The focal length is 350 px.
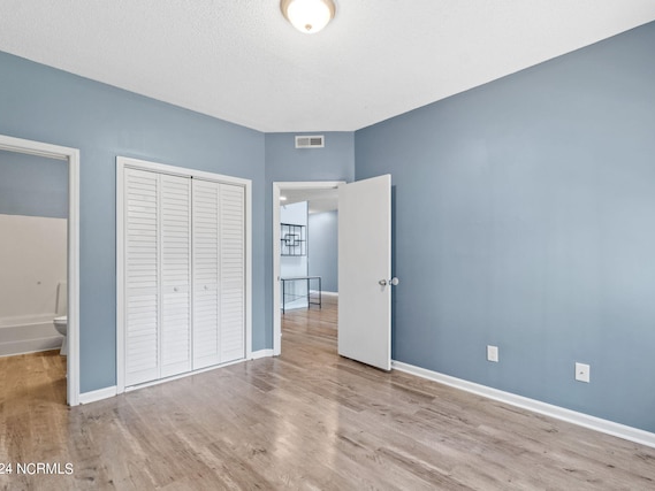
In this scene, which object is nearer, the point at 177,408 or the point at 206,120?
the point at 177,408

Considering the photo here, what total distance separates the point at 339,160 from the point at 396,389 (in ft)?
8.26

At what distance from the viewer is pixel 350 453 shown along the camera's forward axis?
6.80 ft

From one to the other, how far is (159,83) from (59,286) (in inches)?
142

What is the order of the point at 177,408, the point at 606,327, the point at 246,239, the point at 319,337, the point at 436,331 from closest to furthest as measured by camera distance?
the point at 606,327 < the point at 177,408 < the point at 436,331 < the point at 246,239 < the point at 319,337

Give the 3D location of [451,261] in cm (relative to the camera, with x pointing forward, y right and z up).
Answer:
(314, 115, -15)

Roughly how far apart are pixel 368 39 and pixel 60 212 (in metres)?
4.85

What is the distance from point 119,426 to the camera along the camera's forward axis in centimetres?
245

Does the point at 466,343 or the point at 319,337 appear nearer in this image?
the point at 466,343

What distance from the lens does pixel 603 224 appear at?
2.28 meters

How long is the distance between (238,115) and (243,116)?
0.16ft

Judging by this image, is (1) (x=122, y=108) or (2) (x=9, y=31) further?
(1) (x=122, y=108)

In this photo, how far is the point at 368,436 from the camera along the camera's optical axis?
2265 millimetres

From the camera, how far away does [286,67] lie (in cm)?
266

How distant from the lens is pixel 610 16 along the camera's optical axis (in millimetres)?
2040

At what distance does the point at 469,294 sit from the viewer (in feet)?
9.87

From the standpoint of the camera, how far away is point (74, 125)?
9.16 feet

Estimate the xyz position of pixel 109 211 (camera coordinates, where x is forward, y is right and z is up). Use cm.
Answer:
(296, -182, 29)

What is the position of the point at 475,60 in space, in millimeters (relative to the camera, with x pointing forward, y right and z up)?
(2522, 1100, 1369)

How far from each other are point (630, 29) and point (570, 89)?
429 millimetres

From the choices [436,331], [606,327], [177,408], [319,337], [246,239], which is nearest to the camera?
[606,327]

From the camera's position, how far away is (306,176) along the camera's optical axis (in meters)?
4.02

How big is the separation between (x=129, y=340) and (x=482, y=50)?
3.64 meters
